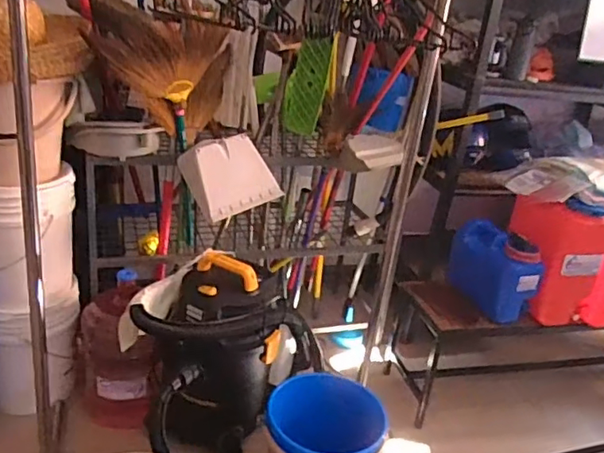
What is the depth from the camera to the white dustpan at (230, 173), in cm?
168.3
